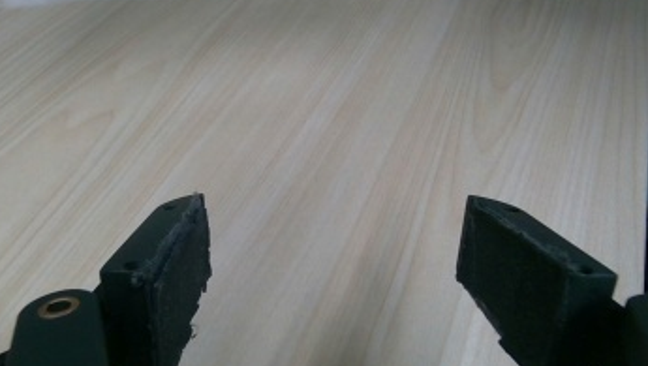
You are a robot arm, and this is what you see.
Does pixel (x=171, y=228) lie beyond 5cm of the camera?
A. No B. Yes
=> B
Does pixel (x=196, y=64) lie beyond 30cm of the camera?
A. No B. Yes
=> A
Does pixel (x=344, y=214) lie beyond 38cm of the camera?
A. Yes B. No
=> B
Does pixel (x=126, y=85) lie beyond 50cm of the camera?
A. Yes B. No
=> B
